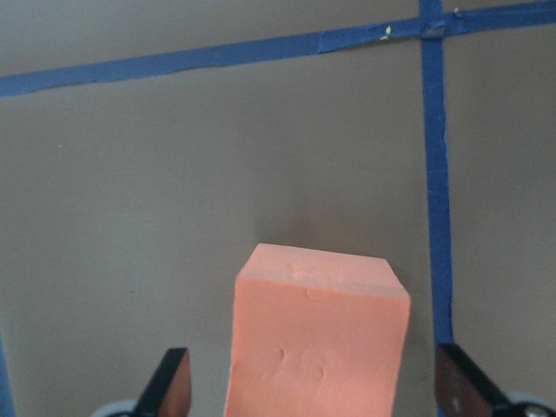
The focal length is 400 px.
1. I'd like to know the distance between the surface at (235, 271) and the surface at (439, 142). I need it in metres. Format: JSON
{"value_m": 0.116}
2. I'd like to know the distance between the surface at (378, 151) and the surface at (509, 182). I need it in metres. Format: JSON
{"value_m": 0.062}
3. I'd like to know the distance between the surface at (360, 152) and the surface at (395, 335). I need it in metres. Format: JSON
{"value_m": 0.088}
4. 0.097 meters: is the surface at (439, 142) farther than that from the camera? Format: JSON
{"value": true}
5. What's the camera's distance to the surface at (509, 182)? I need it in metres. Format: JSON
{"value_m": 0.186}
